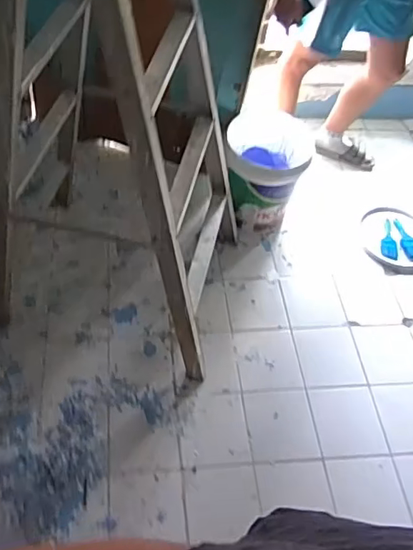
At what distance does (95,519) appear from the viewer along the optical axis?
1.48 meters

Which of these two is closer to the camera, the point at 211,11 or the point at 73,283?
the point at 211,11

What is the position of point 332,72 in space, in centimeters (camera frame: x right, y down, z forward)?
(53.5, -88.5, 220.6)

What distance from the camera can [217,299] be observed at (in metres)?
1.84

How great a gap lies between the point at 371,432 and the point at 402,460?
10.6cm

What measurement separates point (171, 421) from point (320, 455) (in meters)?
0.45

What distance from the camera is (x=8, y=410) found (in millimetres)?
1609

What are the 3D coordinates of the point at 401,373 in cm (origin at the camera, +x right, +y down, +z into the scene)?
(62.1, 30.3, 181.5)

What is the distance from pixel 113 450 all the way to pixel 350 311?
3.041 feet

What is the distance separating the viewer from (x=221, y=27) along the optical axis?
1.64 metres

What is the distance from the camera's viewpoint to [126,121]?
94.4 cm

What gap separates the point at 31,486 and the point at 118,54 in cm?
120.9

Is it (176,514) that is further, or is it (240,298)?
(240,298)

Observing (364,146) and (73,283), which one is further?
(364,146)

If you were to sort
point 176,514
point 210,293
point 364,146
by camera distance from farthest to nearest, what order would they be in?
point 364,146 > point 210,293 > point 176,514

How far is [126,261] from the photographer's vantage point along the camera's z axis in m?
1.92

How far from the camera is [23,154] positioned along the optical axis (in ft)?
4.48

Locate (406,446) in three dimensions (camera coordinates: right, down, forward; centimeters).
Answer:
(58.7, 49.3, 169.9)

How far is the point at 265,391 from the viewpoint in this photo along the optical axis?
5.633ft

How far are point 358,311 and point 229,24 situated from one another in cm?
107.8

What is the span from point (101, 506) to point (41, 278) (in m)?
0.77

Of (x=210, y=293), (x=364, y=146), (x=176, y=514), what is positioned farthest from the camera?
(x=364, y=146)

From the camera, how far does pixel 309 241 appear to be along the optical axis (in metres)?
2.06
